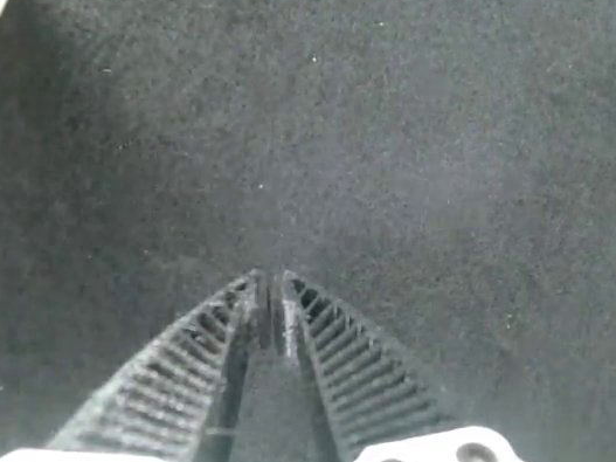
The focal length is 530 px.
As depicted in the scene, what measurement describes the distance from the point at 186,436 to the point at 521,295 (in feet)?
0.42

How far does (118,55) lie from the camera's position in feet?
0.50

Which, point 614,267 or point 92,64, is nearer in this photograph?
point 92,64

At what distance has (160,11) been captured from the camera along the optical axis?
155 mm

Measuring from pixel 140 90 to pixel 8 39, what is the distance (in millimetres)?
38

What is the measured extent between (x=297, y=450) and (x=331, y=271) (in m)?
0.05

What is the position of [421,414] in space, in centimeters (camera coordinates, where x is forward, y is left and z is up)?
(9.0, -1.9, -3.1)

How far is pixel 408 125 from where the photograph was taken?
167mm

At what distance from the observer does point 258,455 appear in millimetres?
159

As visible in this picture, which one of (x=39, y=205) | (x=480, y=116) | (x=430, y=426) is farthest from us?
(x=480, y=116)

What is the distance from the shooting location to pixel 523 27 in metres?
0.17

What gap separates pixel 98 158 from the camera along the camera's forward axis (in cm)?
15.2

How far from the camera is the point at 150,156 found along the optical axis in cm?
15.5

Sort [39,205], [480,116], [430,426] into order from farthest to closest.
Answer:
1. [480,116]
2. [39,205]
3. [430,426]

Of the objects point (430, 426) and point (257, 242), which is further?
point (257, 242)

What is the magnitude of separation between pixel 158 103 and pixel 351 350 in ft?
0.31

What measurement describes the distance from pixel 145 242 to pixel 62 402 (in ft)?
0.17

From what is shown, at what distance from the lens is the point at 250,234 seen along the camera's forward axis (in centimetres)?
16.0

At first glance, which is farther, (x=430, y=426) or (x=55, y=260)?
(x=55, y=260)

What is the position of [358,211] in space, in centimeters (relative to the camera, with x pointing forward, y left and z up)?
(16.5, -1.6, 0.6)

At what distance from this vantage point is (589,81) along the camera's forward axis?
0.583 ft

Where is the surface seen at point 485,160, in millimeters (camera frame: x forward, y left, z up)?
(172, -58, 23)

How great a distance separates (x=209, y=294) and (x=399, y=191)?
0.07 m
